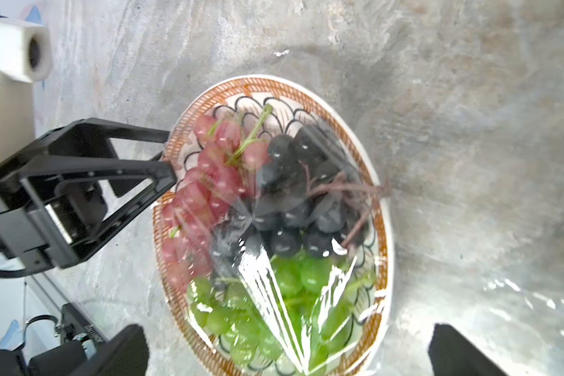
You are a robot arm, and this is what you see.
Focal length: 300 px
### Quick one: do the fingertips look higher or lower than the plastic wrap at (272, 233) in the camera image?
lower

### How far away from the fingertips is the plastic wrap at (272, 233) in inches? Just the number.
3.1

